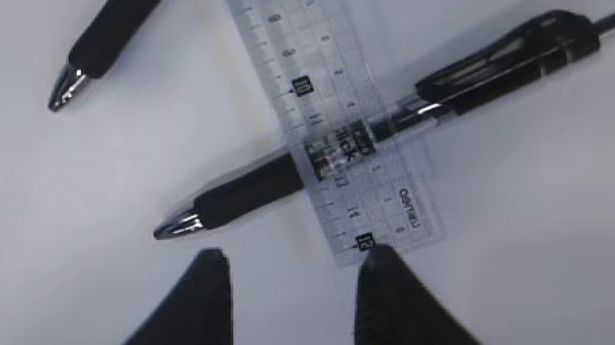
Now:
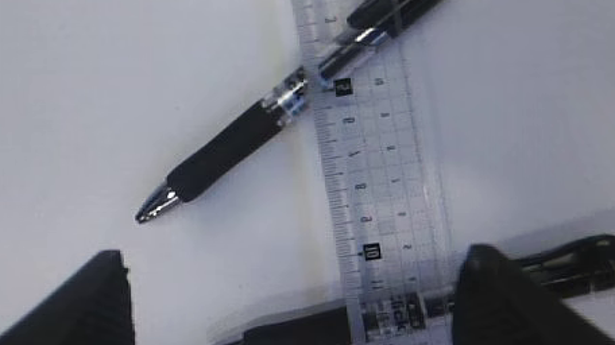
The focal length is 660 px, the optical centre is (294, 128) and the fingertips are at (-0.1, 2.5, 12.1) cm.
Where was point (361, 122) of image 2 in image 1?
out of view
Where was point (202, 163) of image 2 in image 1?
[101, 31]
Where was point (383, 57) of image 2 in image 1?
out of view
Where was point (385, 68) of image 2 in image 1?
out of view
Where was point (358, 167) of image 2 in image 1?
out of view
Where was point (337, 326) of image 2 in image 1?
[286, 173]
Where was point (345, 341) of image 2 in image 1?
[298, 185]
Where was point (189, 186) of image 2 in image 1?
[95, 62]
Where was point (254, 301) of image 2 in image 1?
[198, 164]
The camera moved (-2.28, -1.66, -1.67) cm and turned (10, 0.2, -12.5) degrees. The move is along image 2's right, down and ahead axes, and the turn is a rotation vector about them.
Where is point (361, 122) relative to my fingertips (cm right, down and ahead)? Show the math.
Match in image 1: out of view, so can't triangulate
Depth by eye ≈ 19.9 cm
Right of the camera = (x - centre x) · depth / focal length = (361 - 294) · 19.9 / 660 = 2.0 cm
Down from the camera = (y - centre y) · depth / focal length = (122 - 128) · 19.9 / 660 = -0.2 cm
From the fingertips = (right, down, depth) - fingertips = (2.0, -0.2, 19.9) - (-0.1, 2.5, 12.1) = (2.1, -2.7, 7.8) cm
Between the fingers? no
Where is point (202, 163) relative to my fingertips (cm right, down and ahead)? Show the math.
Match in image 1: (101, 31)
Lens distortion: small
Corrected for the turn = (101, 31) rotated by (-10, -0.2, 12.5) degrees = (114, 107)
Disparity in x = 114 - 202 = -88 px
Pixels from centre = 114 - 294 = -180 px
Depth = (focal length · move right - pixels from centre · move ahead) / disparity = (660 · (-2.28) - (-180) · (-1.67)) / (-88) = (-1504.8 - 300.6) / (-88) = -1805.4 / (-88) = 20.5 cm
Right of the camera = (x - centre x) · depth / focal length = (202 - 294) · 20.5 / 660 = -2.9 cm
Down from the camera = (y - centre y) · depth / focal length = (163 - 128) · 20.5 / 660 = 1.1 cm
From the fingertips = (right, down, depth) - fingertips = (-2.9, 1.1, 20.5) - (-0.1, 2.5, 12.1) = (-2.8, -1.4, 8.4) cm
Between the fingers? no
